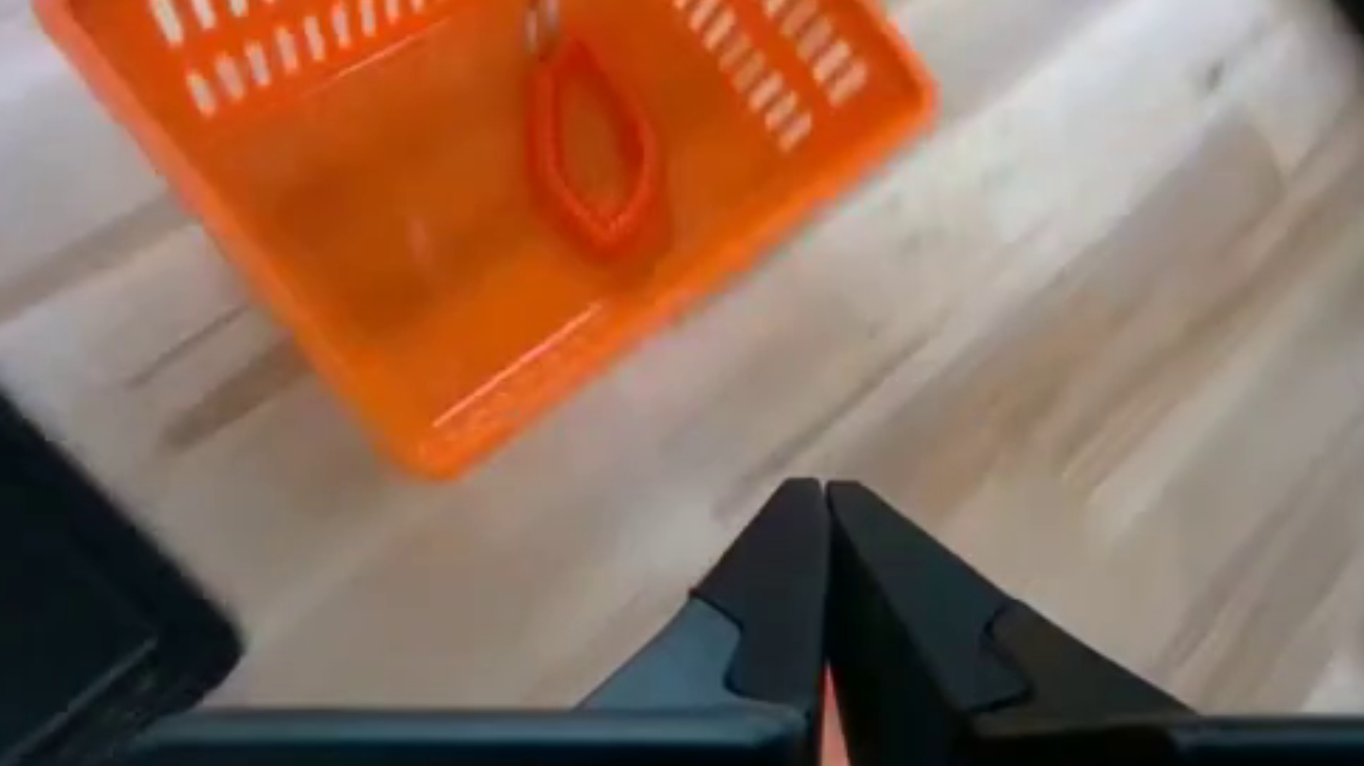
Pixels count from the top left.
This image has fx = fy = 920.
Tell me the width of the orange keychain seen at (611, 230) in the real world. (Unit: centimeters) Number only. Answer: 3.2
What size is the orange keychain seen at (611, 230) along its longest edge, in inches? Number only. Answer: 2.7
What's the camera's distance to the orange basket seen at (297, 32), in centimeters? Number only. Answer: 21.0
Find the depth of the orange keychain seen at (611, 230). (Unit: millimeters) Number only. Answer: 240
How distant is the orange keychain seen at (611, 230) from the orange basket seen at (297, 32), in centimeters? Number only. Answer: 8.5
